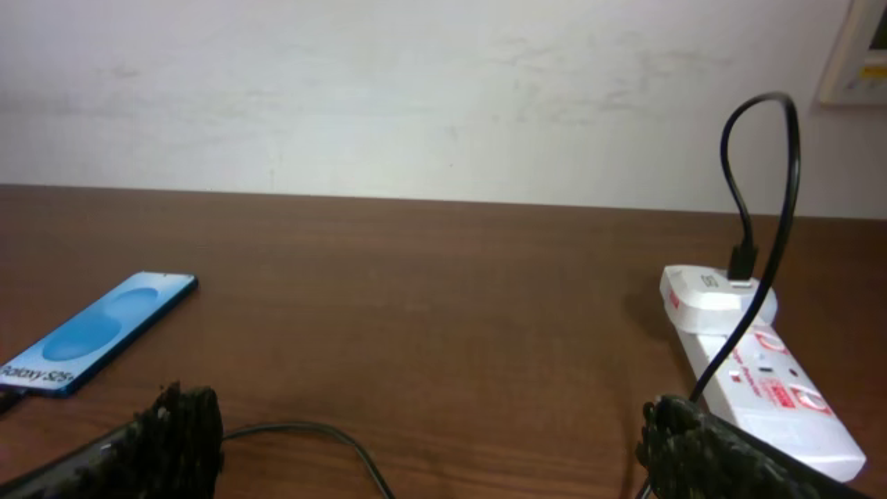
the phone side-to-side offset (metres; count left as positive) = 0.30
